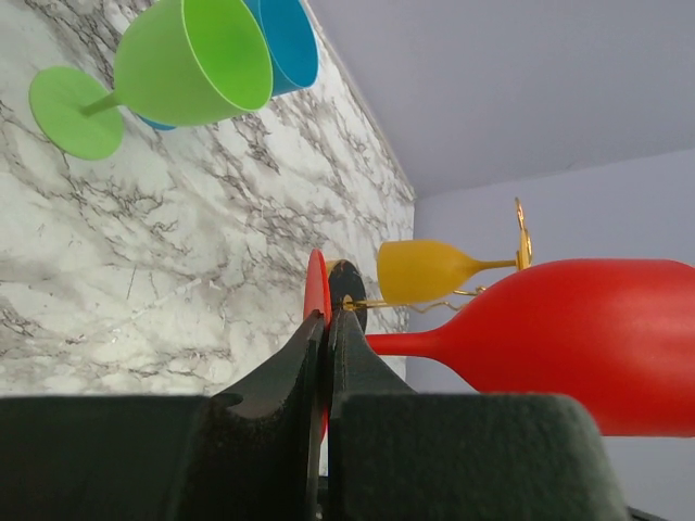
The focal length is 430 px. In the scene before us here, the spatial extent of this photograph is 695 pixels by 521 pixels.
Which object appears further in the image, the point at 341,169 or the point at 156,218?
the point at 341,169

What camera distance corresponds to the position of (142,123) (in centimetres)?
40.2

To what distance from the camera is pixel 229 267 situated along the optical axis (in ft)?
1.604

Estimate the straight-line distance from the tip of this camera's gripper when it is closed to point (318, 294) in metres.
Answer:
0.010

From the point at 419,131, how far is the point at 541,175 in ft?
1.135

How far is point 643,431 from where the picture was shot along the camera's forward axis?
161 mm

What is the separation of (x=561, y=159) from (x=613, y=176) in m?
0.122

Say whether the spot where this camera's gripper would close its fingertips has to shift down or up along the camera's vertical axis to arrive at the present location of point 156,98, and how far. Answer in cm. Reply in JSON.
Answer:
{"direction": "up", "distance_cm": 12.7}

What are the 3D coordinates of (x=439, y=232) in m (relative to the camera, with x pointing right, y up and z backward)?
(0.236, 0.090, -1.146)

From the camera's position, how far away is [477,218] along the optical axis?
3.660 feet

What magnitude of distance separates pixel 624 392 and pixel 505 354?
0.143 ft

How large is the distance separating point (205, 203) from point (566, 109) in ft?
2.597

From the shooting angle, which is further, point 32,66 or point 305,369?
point 32,66

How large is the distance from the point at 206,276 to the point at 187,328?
2.39 inches

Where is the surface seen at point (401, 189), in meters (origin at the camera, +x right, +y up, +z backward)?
(0.127, 0.196, -1.089)

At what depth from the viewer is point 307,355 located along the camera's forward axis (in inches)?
3.93

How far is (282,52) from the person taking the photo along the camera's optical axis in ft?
1.250

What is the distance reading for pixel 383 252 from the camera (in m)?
0.530

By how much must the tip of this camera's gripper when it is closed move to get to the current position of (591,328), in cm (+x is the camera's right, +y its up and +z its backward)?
(9.7, -0.5, -0.9)

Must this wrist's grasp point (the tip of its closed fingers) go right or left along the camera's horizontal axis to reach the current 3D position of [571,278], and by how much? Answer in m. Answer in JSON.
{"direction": "right", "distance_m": 0.097}

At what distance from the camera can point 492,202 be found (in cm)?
111.8

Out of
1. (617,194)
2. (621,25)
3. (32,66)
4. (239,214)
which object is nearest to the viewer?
(32,66)

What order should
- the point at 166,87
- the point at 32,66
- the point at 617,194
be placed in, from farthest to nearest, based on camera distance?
the point at 617,194 → the point at 32,66 → the point at 166,87

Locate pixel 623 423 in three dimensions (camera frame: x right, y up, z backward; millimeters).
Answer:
(103, -60, -159)

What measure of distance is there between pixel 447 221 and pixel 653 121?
19.56 inches

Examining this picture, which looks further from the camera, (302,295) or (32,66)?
(302,295)

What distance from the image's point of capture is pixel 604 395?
15.5 centimetres
